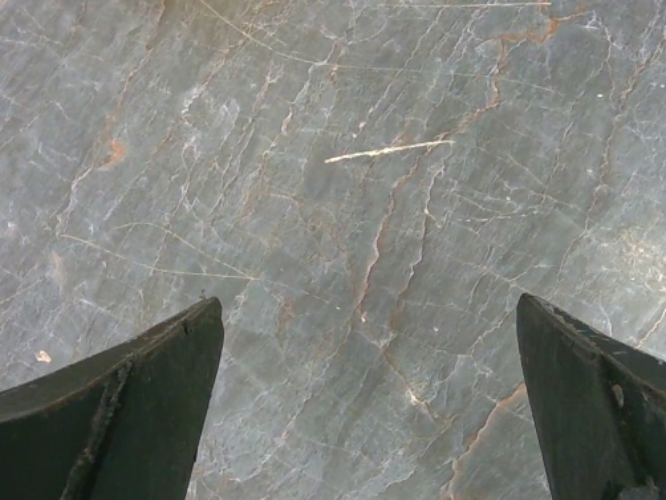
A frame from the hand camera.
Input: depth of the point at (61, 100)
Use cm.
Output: 34.1cm
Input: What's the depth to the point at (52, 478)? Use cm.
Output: 7.5cm
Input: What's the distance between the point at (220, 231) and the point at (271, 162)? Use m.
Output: 0.048m
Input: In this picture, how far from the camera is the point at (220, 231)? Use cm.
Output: 29.6cm
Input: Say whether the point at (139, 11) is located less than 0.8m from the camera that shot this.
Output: yep
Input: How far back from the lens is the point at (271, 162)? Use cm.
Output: 29.3cm
